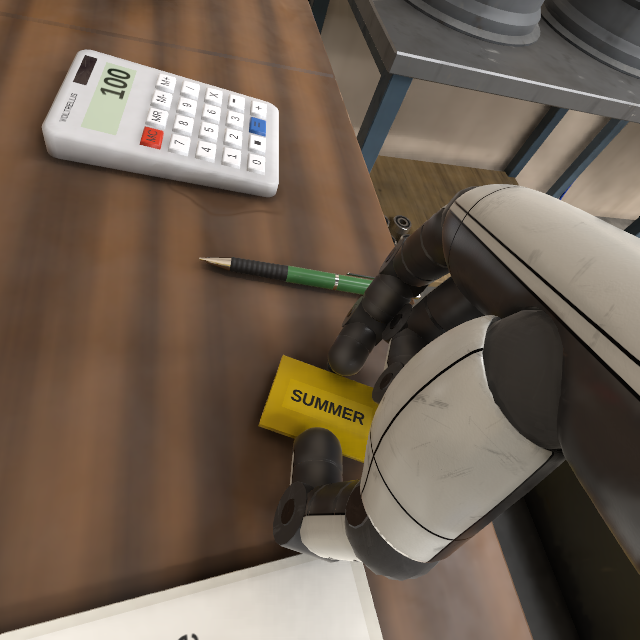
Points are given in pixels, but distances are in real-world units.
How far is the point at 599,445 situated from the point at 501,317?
0.04 m

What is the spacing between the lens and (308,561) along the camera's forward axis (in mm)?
190

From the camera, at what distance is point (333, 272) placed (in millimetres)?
296

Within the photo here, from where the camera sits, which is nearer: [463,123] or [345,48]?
[345,48]

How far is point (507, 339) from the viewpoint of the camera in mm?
99

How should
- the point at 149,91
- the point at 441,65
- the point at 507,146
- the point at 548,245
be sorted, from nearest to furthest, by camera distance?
the point at 548,245, the point at 149,91, the point at 441,65, the point at 507,146

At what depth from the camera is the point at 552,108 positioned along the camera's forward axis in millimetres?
1568

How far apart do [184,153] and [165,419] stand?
0.571 ft

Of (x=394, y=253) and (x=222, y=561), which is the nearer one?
(x=222, y=561)

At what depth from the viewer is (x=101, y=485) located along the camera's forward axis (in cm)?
19.2

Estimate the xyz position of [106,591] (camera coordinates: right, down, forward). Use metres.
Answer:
(-0.081, 0.103, 0.173)

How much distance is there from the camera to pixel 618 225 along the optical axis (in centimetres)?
220.6

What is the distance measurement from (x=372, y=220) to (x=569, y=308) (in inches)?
9.98

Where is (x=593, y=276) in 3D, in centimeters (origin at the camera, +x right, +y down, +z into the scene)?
(5.6, -0.9, 9.3)

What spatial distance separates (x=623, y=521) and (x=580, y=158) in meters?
2.05

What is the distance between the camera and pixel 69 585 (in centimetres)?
17.0

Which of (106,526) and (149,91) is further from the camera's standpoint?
(149,91)

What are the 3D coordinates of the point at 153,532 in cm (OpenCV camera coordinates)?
(-6.9, 8.8, 18.7)

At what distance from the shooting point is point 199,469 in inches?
8.11

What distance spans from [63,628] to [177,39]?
1.395 ft

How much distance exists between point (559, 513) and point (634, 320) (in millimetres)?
361

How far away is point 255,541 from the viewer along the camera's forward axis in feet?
0.64

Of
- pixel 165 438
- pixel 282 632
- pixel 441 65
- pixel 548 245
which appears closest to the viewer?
pixel 548 245
